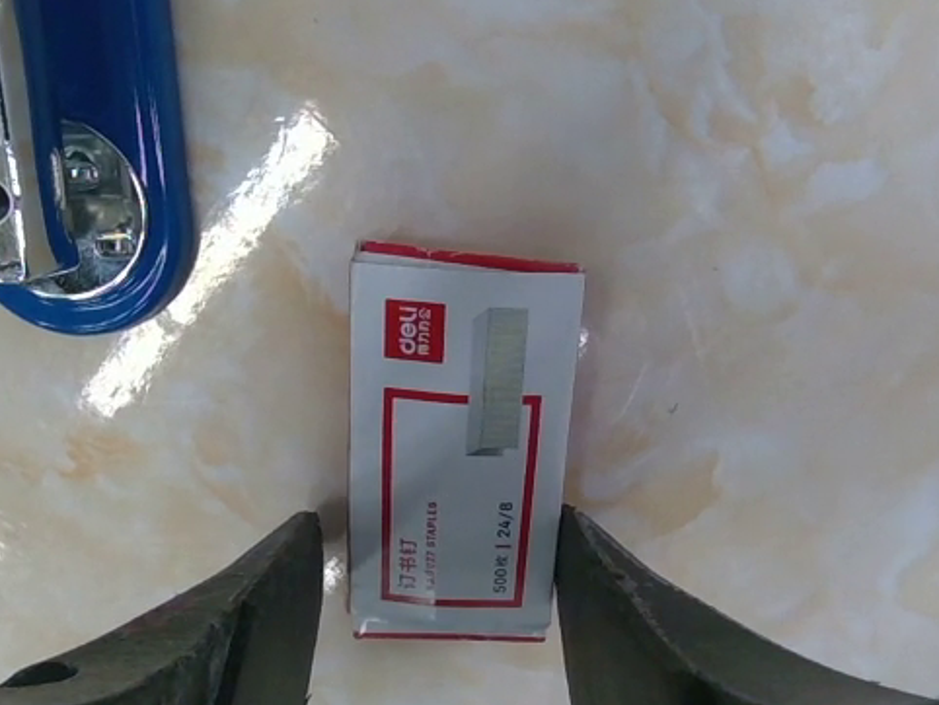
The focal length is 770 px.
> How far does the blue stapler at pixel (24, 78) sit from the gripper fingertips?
Approx. 9.8 centimeters
